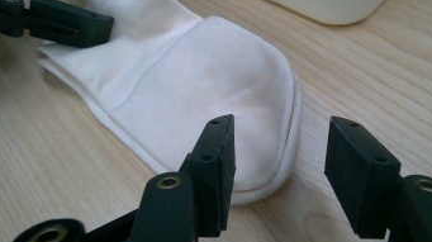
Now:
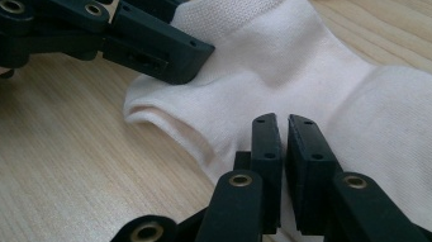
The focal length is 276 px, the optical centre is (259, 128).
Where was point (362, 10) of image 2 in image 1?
[382, 40]
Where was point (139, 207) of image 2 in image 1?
hidden
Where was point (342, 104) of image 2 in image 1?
hidden
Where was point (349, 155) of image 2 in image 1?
hidden
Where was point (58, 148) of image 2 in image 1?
[106, 181]
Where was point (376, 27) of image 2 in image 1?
[396, 56]
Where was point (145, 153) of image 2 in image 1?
hidden
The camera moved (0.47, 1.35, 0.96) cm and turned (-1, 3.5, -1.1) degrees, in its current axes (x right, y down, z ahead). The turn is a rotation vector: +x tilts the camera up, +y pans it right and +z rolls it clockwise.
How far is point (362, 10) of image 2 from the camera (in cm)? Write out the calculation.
In image 1: (382, 40)
Lens distortion: small
Corrected for the turn = (382, 40) rotated by (1, -3.5, 1.1) degrees = (365, 39)
Shift in y = 39 - 10 = 29 px
Pixels from centre = 39 - 128 = -89 px
Depth = (focal length × move down - pixels from centre × move ahead) / shift = (276 × 1.35 - (-89) × 0.96) / 29 = (372.6 - (-85.44)) / 29 = 458.04 / 29 = 15.8 cm
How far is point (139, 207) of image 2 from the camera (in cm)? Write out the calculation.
In image 1: hidden, so can't triangulate
Estimated depth ≈ 10.6 cm
